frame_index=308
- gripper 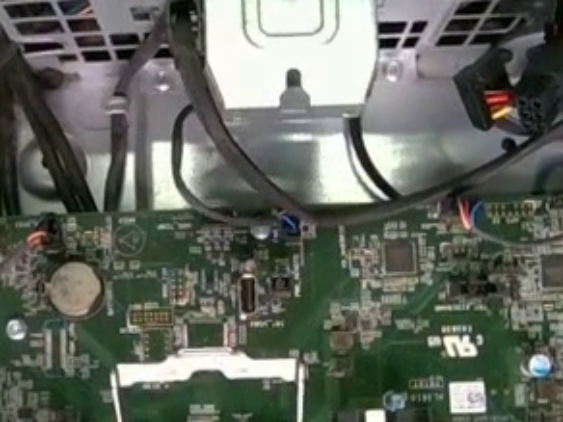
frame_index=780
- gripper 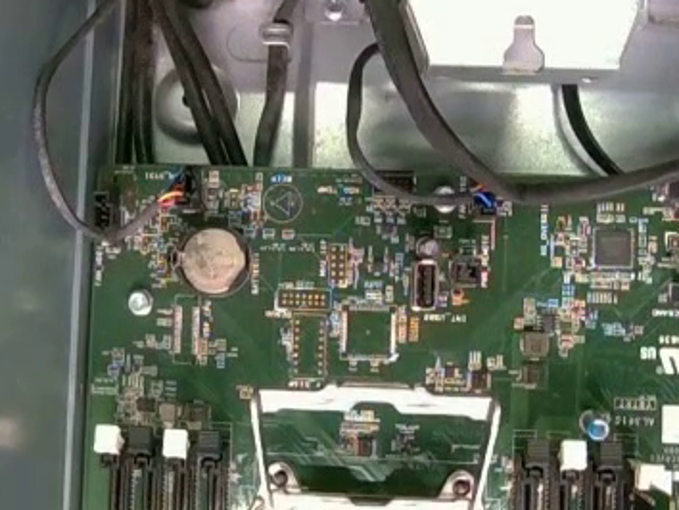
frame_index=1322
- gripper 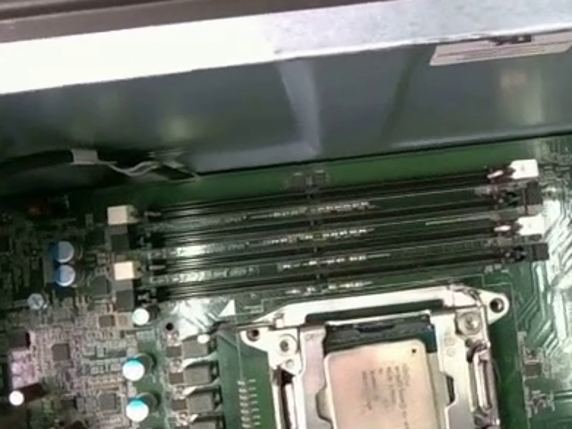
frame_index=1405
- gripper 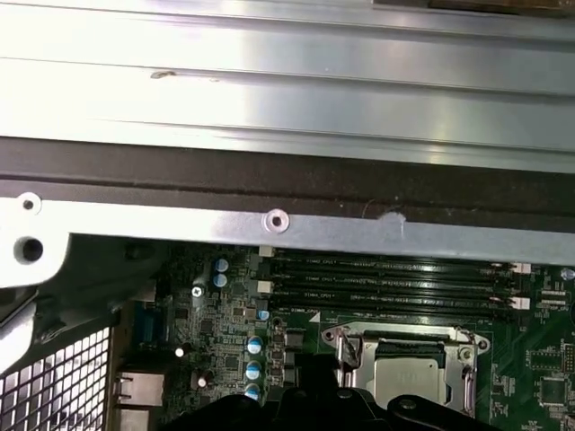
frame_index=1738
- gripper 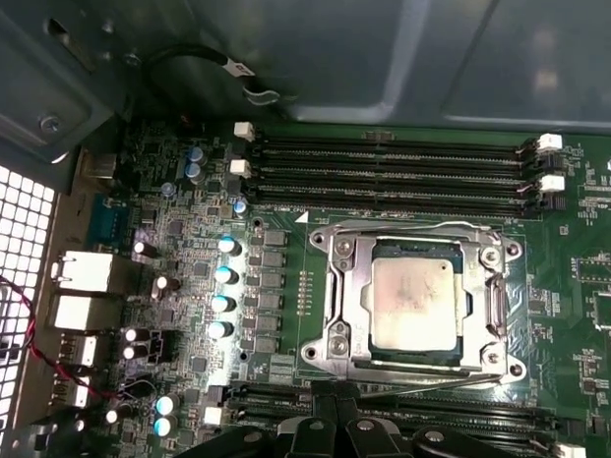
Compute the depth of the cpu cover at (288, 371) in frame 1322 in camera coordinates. Approximately 22.0 centimeters.
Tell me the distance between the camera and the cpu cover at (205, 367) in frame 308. Approximately 27.9 centimeters.
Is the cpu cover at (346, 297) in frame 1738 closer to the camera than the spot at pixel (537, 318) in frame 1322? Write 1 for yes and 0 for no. 1
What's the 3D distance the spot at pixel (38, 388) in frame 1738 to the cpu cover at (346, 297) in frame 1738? Approximately 14.0 centimeters.
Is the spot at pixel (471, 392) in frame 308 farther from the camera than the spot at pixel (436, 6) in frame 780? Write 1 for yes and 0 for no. 1
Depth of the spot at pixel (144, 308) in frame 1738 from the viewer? Approximately 19.5 centimeters.
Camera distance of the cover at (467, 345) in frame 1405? Approximately 21.2 centimeters.
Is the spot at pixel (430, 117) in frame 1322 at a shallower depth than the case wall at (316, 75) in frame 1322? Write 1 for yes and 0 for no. 0
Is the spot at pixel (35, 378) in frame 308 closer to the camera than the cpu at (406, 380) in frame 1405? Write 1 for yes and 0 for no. 0
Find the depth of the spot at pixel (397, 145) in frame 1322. Approximately 20.9 centimeters.
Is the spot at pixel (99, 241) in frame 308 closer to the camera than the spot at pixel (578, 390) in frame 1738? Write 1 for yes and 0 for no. 0
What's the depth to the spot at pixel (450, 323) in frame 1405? Approximately 21.6 centimeters.
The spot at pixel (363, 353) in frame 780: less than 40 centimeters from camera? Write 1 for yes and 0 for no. 1
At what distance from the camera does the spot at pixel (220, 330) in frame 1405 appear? Approximately 21.6 centimeters.
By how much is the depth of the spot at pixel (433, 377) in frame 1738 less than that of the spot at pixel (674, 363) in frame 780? 5.4 centimeters.
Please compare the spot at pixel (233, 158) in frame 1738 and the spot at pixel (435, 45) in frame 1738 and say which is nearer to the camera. The spot at pixel (435, 45) in frame 1738.
